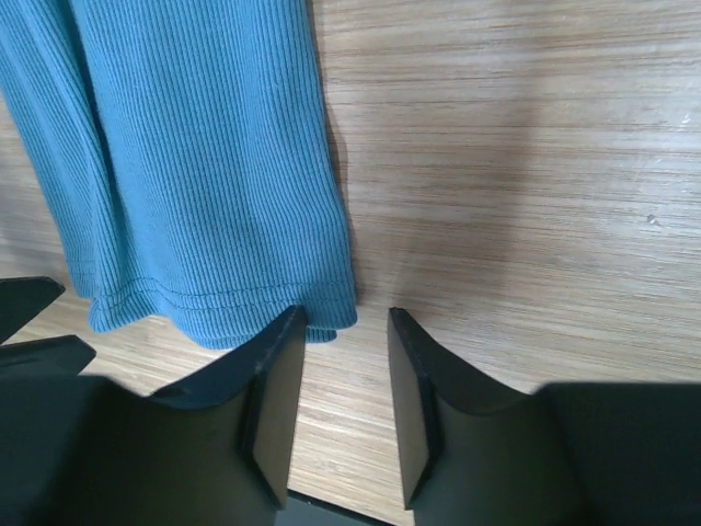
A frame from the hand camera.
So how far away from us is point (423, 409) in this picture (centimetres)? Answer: 7.0 cm
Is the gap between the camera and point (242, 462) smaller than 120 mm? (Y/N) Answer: Y
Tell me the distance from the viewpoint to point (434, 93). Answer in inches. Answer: 4.5 in
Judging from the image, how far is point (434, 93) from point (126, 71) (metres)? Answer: 0.096 m
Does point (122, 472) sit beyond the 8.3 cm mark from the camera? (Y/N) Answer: N
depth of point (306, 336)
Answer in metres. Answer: 0.152 m
